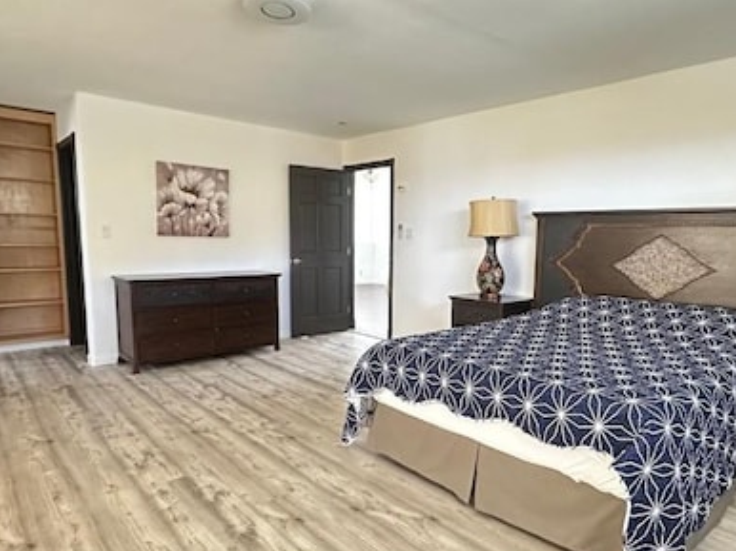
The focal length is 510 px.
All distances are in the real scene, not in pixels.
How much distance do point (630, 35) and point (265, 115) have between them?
3.24 metres

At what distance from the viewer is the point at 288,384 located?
400 cm

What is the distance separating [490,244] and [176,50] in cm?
263

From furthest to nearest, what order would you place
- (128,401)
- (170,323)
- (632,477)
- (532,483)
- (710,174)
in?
(170,323) → (128,401) → (710,174) → (532,483) → (632,477)

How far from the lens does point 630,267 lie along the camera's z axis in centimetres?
333

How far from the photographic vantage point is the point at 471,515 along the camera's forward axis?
212cm

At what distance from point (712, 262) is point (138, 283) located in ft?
13.6

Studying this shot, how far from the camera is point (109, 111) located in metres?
4.55

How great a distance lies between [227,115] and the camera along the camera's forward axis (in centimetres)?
499

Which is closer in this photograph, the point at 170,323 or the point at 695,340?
the point at 695,340

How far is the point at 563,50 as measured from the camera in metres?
2.96

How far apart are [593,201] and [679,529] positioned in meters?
2.60

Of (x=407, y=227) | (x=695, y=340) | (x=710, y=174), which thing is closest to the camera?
(x=695, y=340)

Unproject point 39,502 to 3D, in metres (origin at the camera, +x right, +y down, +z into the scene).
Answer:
(-1.42, 1.00, 2.30)

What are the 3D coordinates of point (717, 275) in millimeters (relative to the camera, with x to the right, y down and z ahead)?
(2165, 2, 2947)

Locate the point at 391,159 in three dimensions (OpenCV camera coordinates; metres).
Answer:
(0.29, -1.22, 5.43)

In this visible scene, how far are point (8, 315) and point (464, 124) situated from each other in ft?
15.8

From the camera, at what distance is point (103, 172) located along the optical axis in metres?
4.55

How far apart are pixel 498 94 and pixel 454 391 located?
2662mm

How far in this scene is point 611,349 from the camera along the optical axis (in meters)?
2.43

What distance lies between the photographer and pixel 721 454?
1.82 metres

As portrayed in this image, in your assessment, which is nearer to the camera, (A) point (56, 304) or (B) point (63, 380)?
(B) point (63, 380)

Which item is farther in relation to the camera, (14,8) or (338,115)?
(338,115)
